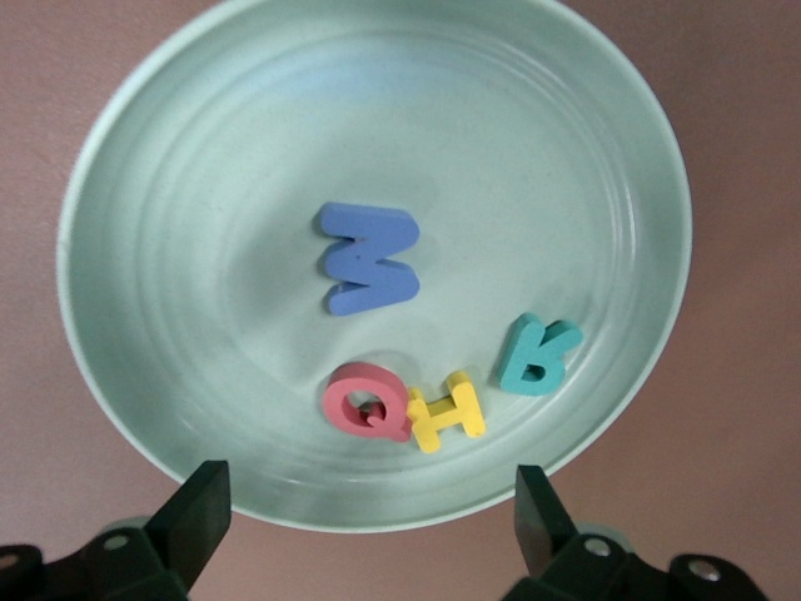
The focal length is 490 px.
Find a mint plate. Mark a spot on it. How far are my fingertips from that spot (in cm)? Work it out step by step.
Where the fingertips would meet: pixel (374, 489), depth ~ 16.4 cm
Mint plate: pixel (189, 251), depth ~ 15.9 cm
Forward = object depth - fingertip depth = 15.9 - 16.4 = -0.5 cm
Right of the fingertips ~ -6.0 cm
Down from the fingertips ~ -8.0 cm
Total distance = sqrt(forward**2 + right**2 + down**2) = sqrt((-0.5)**2 + (-6.0)**2 + (-8.0)**2) = 10.0 cm
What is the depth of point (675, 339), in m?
0.214
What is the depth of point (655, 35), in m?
0.152
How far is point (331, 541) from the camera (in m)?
0.245
